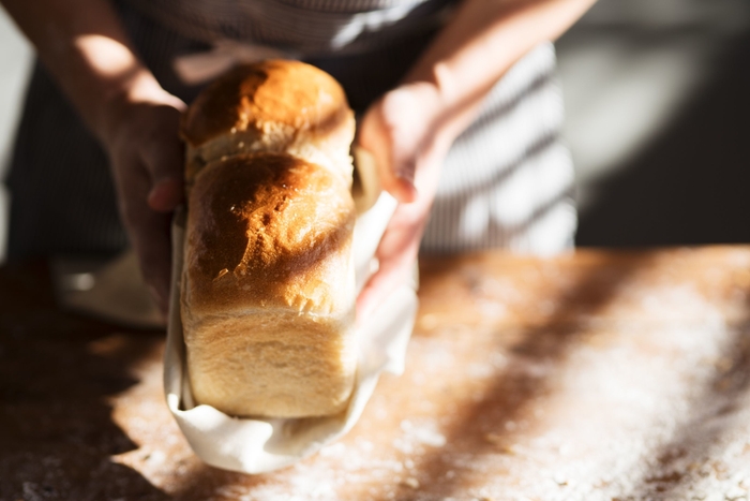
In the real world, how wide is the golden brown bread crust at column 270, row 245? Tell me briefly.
Something like 10.2 cm.
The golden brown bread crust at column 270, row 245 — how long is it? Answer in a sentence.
It comes to about 22.0 cm.
